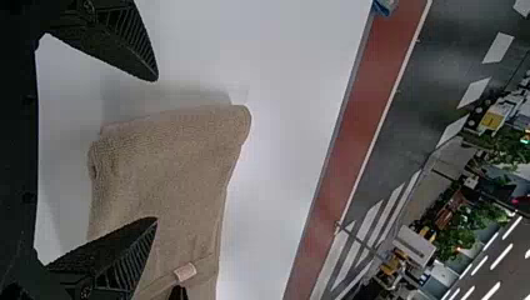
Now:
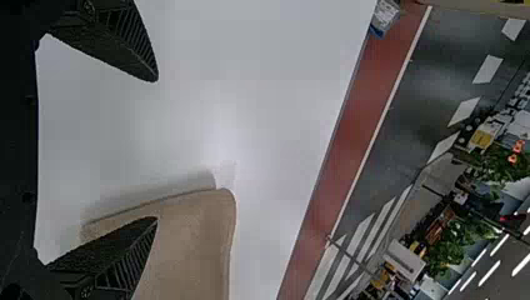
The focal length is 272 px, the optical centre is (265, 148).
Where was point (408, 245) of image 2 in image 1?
[417, 231]
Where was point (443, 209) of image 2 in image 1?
[452, 194]
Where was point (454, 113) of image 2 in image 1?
[463, 95]
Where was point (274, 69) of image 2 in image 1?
[280, 29]
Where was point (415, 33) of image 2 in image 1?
[422, 11]
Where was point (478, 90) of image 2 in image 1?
[488, 70]
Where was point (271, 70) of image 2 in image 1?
[278, 30]
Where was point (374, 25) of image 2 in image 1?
[379, 2]
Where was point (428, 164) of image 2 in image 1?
[436, 148]
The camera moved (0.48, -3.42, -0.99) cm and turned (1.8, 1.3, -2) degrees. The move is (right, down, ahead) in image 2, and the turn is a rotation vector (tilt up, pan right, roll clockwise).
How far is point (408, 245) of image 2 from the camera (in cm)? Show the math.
In image 1: (417, 231)
Lens distortion: small
With the camera's turn undone = (417, 231) rotated by (-1.8, -1.3, 2) degrees = (407, 245)
Disparity in x = 407 − 408 = -1 px, too small to triangulate
Estimated depth ≈ 803.9 cm
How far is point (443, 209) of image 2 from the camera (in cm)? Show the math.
In image 1: (452, 194)
Lens distortion: small
With the camera's turn undone = (452, 194) rotated by (-1.8, -1.3, 2) degrees = (442, 208)
Disparity in x = 442 − 443 = -1 px, too small to triangulate
Estimated depth ≈ 1085.0 cm
